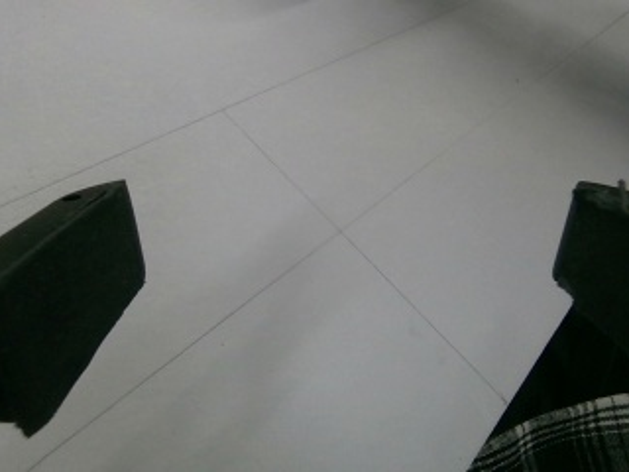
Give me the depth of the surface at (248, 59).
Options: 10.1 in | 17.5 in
10.1 in
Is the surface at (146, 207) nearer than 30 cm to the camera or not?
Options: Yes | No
Yes
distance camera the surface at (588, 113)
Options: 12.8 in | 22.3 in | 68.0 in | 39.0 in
12.8 in
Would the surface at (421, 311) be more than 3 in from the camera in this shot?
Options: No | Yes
Yes
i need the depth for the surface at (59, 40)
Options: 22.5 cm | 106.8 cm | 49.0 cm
22.5 cm
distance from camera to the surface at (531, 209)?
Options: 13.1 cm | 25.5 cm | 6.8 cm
25.5 cm
